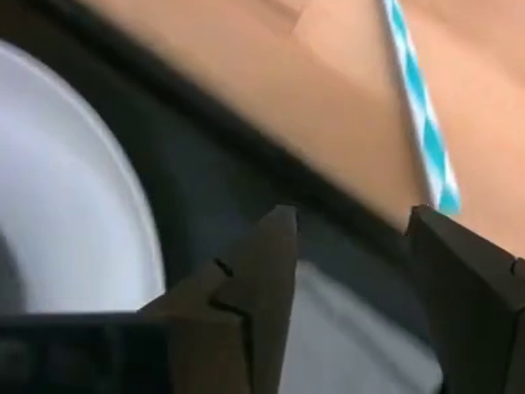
- Quick one, camera's view: which side of the teal-patterned handle is farther from the gripper, left or right?
A. left B. right
- B
- If the teal-patterned handle were pushed a little toward the right edge of the frame, would it get farther from the centre?
A. no B. yes
- B
